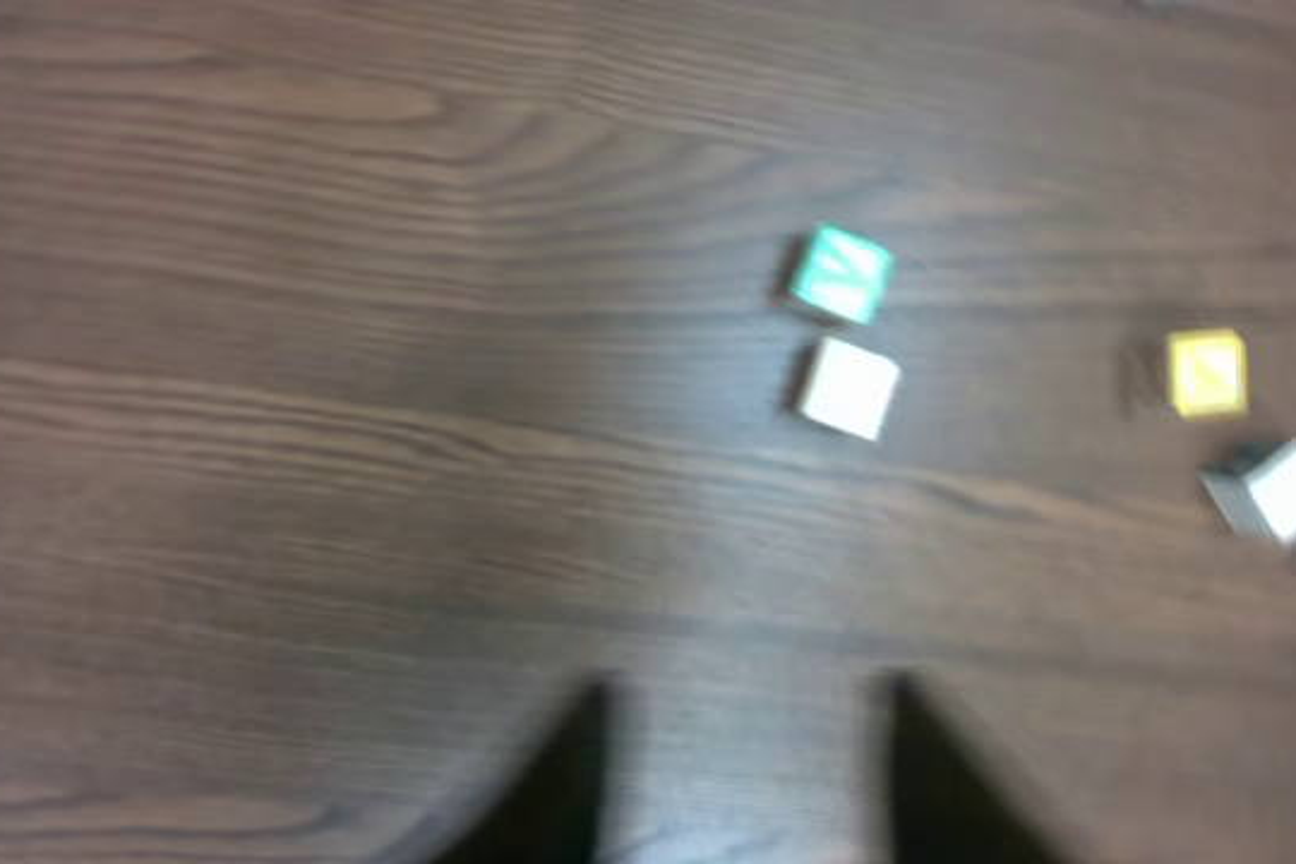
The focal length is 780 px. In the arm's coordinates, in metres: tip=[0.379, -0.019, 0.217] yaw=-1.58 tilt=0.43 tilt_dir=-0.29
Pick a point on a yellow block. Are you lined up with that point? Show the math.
Yellow block: at (1206, 351)
Where the gripper would land: (662, 493)
Gap right in the image ≈ 0.213 m
Gap up in the image ≈ 0.060 m
Image right, in the arm's axes = (cos(yaw), sin(yaw)) = (cos(-1.58), sin(-1.58)) = (-0.009, -1.000)
Image up, in the arm's axes = (-sin(yaw), cos(yaw)) = (1.000, -0.009)
Move = gap right × image right + gap up × image up = 0.213 × (-0.009, -1.000) + 0.060 × (1.000, -0.009) = (0.058, -0.214) m
Goal = tip + move = (0.379, -0.019) + (0.058, -0.214) = (0.437, -0.233) m
Length of the move = √(0.058² + (-0.214)²) = 0.222 m
Lined up (within 0.02 m)? 0.222 ≥ 0.02, so no
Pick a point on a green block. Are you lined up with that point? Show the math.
Green block: at (843, 272)
Where the gripper would land: (662, 493)
Gap right in the image ≈ 0.064 m
Gap up in the image ≈ 0.086 m
Image right, in the arm's axes = (cos(yaw), sin(yaw)) = (cos(-1.58), sin(-1.58)) = (-0.009, -1.000)
Image up, in the arm's axes = (-sin(yaw), cos(yaw)) = (1.000, -0.009)
Move = gap right × image right + gap up × image up = 0.064 × (-0.009, -1.000) + 0.086 × (1.000, -0.009) = (0.085, -0.065) m
Goal = tip + move = (0.379, -0.019) + (0.085, -0.065) = (0.464, -0.084) m
Length of the move = √(0.085² + (-0.065)²) = 0.107 m
Lined up (within 0.02 m)? 0.107 ≥ 0.02, so no
